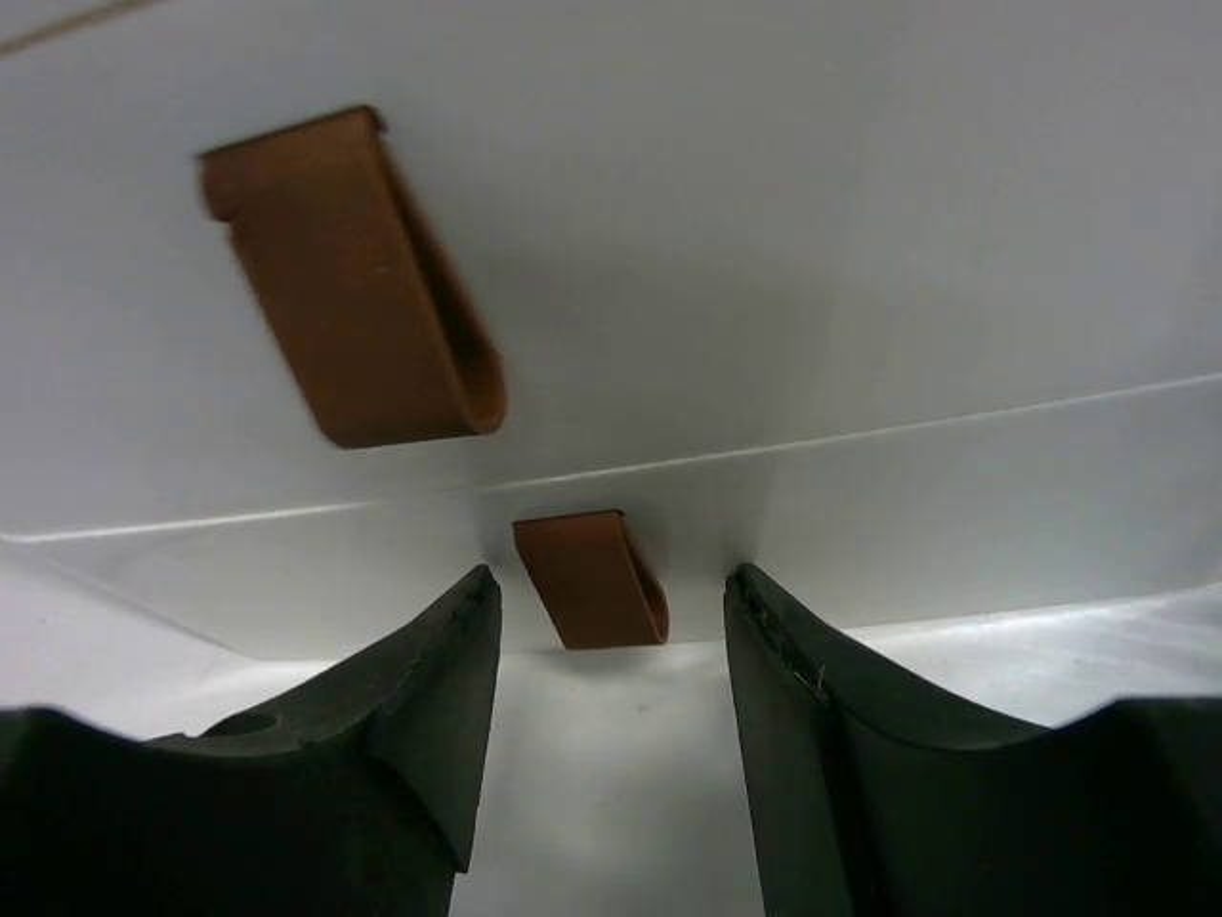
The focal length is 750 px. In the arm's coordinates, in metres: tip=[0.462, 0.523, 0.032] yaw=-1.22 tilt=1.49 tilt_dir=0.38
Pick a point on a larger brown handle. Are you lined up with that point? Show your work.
Larger brown handle: at (388, 348)
Spot straight below the gripper: (610, 581)
Error right in the image ≈ -0.004 m
Error up in the image ≈ -0.004 m
Image right, in the arm's axes = (cos(yaw), sin(yaw)) = (cos(-1.22), sin(-1.22)) = (0.344, -0.939)
Image up, in the arm's axes = (-sin(yaw), cos(yaw)) = (0.939, 0.344)
Move = error right * image right + error up * image up = -0.004 * (0.344, -0.939) + (-0.004) * (0.939, 0.344) = (-0.005, 0.002) m
New position = tip + move = (0.462, 0.523) + (-0.005, 0.002) = (0.457, 0.525) m
Distance to move = sqrt((-0.005)^2 + 0.002^2) = 0.005 m
Lined up (within 0.02 m)? 0.005 < 0.02, so yes
